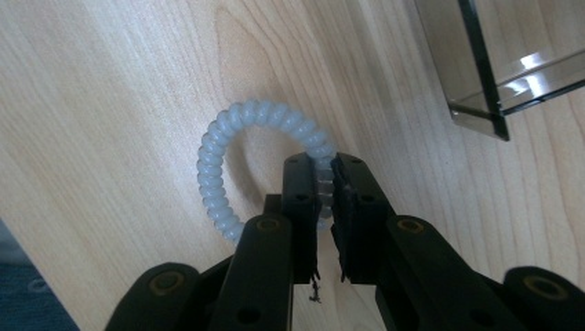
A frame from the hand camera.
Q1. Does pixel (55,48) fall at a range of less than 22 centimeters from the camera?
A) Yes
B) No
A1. A

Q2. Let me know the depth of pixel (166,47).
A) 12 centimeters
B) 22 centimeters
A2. A

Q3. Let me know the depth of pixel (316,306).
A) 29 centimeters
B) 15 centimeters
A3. B

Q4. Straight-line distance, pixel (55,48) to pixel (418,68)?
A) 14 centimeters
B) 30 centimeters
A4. A

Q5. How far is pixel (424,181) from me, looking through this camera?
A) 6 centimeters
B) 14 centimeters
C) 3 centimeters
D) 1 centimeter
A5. B

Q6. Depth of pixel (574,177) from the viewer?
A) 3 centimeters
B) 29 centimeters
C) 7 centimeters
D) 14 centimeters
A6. D

